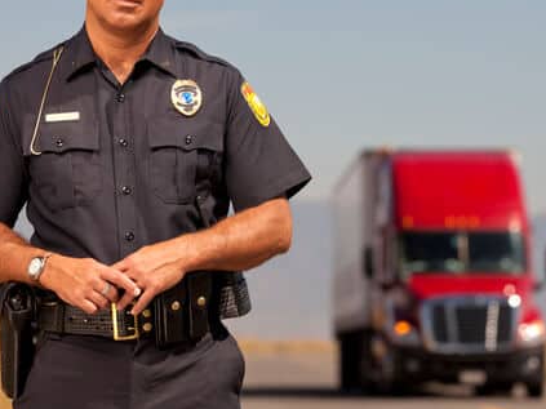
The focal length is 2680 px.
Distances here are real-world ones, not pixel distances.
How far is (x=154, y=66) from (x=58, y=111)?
0.27 meters

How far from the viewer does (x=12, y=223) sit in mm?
6248

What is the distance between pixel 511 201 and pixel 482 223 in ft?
1.88

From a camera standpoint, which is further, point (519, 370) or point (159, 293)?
point (519, 370)

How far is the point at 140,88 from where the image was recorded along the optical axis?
6.25 metres

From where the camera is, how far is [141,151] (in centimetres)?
613

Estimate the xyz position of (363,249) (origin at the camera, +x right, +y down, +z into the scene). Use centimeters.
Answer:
(139, 70, 4120)

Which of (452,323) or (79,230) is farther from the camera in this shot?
(452,323)

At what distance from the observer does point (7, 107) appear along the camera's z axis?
6.23 m

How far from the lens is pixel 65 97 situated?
245 inches

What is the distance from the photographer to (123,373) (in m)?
5.99

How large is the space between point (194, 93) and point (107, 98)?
201 mm

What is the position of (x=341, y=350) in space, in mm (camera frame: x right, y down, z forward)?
(1233, 2630, 48306)

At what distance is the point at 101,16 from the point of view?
20.4 feet

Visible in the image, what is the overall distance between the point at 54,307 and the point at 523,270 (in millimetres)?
32518

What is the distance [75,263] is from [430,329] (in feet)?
105

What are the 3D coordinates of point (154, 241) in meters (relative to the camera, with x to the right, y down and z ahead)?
(-0.27, 0.08, 6.05)

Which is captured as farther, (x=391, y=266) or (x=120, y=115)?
(x=391, y=266)

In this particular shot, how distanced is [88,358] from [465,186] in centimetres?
3196

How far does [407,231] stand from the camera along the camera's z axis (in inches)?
1489

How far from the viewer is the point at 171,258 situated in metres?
5.92
